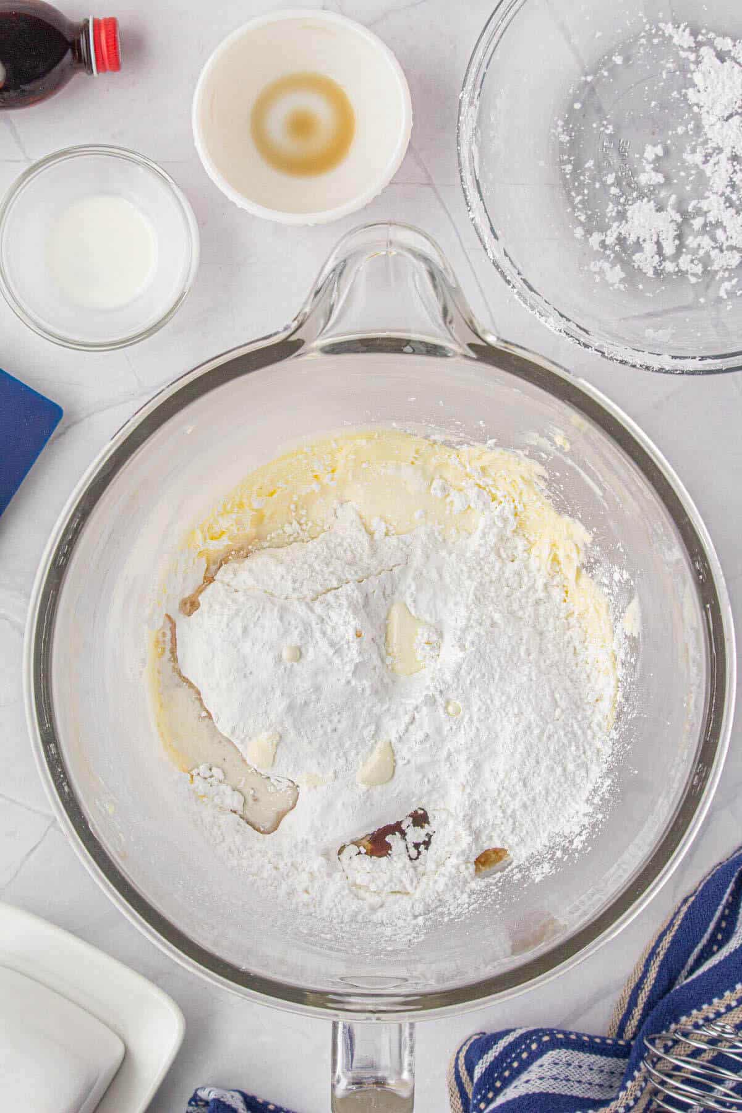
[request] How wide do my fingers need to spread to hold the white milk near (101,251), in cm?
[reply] 4.4 centimetres
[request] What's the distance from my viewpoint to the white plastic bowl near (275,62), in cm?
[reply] 51.5 centimetres
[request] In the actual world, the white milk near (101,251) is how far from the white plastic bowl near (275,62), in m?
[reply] 0.101 metres
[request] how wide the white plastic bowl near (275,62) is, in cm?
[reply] 8.4 centimetres
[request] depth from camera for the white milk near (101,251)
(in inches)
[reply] 20.8 inches
